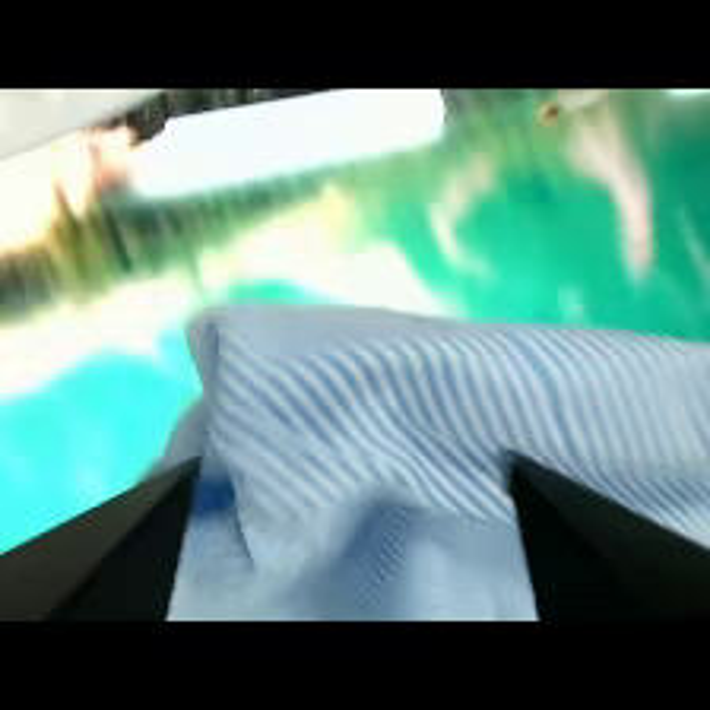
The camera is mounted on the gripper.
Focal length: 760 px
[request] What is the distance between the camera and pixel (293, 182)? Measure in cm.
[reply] 45.6 cm
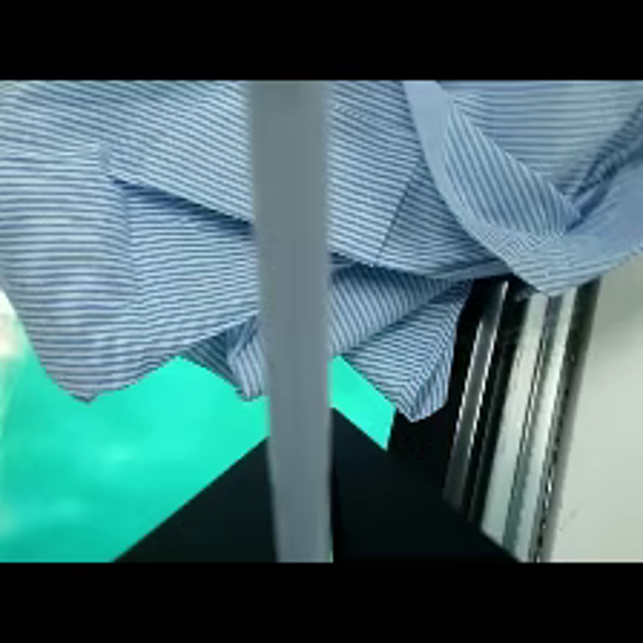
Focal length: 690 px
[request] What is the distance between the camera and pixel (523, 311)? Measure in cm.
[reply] 44.7 cm
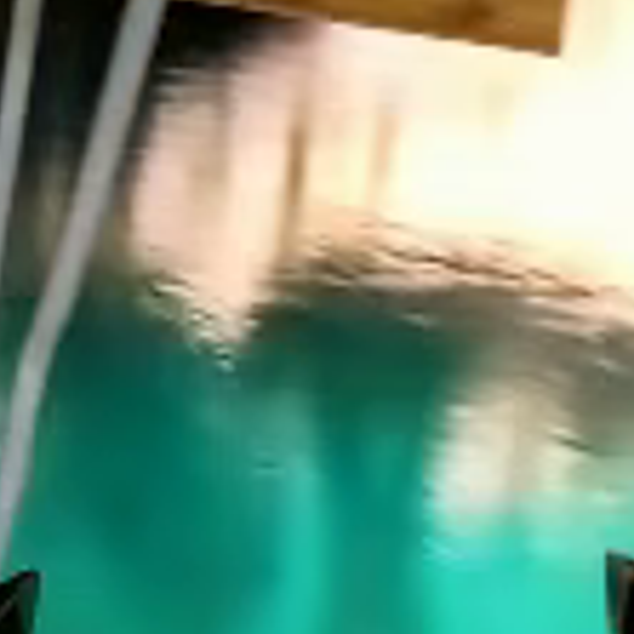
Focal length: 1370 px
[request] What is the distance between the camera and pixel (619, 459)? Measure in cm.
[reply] 34.3 cm
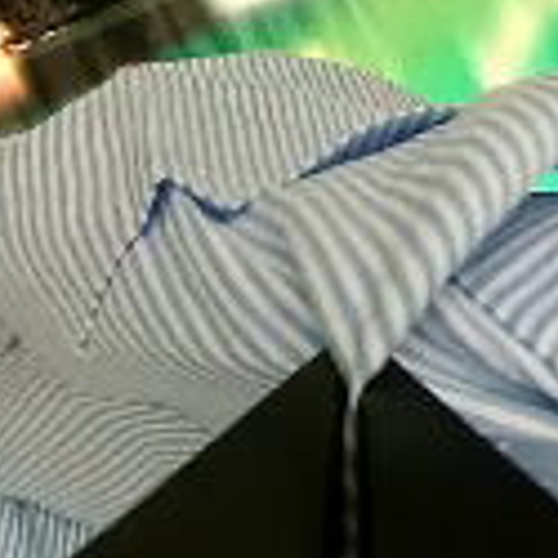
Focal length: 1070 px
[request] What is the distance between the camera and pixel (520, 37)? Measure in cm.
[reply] 39.7 cm
